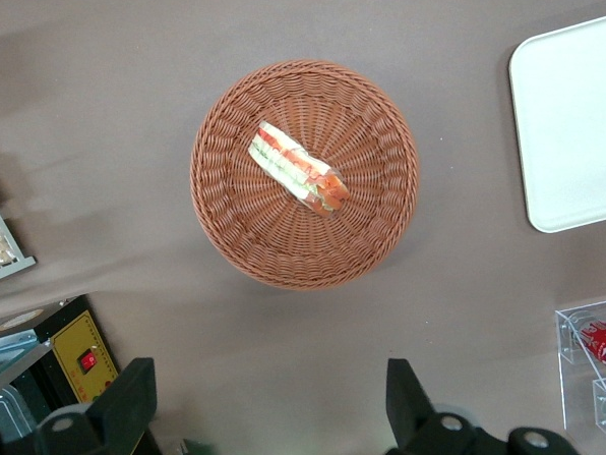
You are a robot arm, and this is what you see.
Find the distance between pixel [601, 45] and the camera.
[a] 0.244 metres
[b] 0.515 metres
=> b
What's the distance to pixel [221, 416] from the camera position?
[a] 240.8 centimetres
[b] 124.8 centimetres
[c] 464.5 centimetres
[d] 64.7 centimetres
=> d
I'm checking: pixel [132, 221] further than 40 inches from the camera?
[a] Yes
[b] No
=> b
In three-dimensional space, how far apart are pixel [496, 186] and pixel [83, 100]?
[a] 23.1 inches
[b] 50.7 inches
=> a
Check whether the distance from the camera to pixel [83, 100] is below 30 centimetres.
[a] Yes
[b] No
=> b
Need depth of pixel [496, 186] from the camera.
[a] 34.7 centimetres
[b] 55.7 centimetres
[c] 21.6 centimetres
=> b
